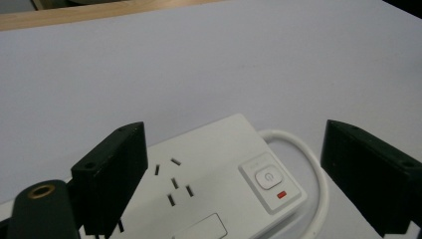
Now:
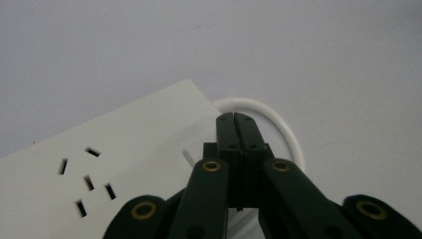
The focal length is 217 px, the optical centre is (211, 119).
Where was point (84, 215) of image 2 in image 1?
[173, 205]
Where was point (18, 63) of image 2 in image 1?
[109, 88]
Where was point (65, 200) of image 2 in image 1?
[160, 193]
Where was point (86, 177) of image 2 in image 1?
[172, 179]
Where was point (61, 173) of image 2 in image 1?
[156, 174]
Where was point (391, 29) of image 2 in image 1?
[411, 78]
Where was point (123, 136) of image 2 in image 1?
[196, 153]
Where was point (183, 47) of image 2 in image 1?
[231, 83]
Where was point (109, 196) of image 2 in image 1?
[189, 194]
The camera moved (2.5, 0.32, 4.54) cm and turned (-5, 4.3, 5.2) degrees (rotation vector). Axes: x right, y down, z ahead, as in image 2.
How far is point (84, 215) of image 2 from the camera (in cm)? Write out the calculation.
In image 1: (173, 205)
Lens distortion: small
Corrected for the turn = (173, 205) rotated by (5, -4.3, -5.2) degrees = (164, 189)
Shift in x = 164 - 84 = 80 px
Pixels from centre = 164 - 211 = -47 px
Depth = (focal length · move right - pixels from centre · move ahead) / shift = (217 · 2.5 - (-47) · 4.54) / 80 = (542.5 - (-213.38)) / 80 = 755.88 / 80 = 9.4 cm
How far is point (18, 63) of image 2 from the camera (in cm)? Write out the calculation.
In image 1: (109, 88)
Lens distortion: small
Corrected for the turn = (109, 88) rotated by (5, -4.3, -5.2) degrees = (83, 77)
Shift in x = 83 - 18 = 65 px
Pixels from centre = 83 - 211 = -128 px
Depth = (focal length · move right - pixels from centre · move ahead) / shift = (217 · 2.5 - (-128) · 4.54) / 65 = (542.5 - (-581.12)) / 65 = 1123.62 / 65 = 17.3 cm
